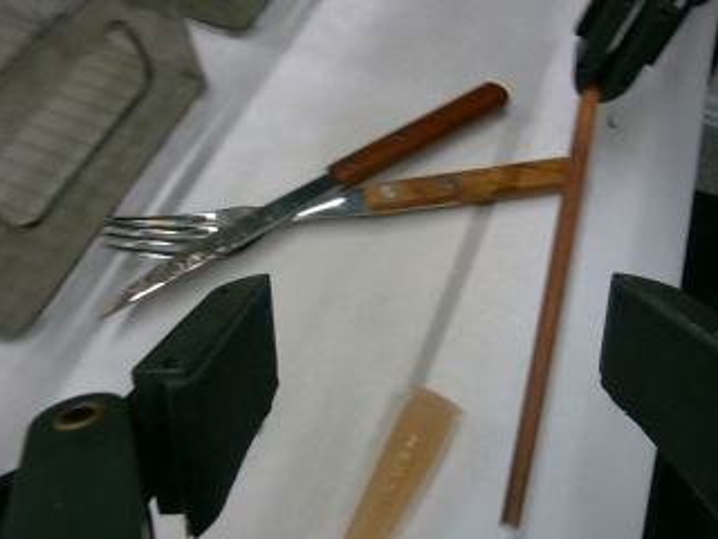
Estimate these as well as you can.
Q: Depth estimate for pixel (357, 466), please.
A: Around 6.8 inches.
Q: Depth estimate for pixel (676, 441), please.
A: Around 3.0 inches.
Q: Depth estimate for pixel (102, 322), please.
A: Around 7.9 inches.
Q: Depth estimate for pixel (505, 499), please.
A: Around 6.6 inches.
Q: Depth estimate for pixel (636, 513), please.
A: Around 6.4 inches.
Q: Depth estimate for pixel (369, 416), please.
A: Around 7.1 inches.
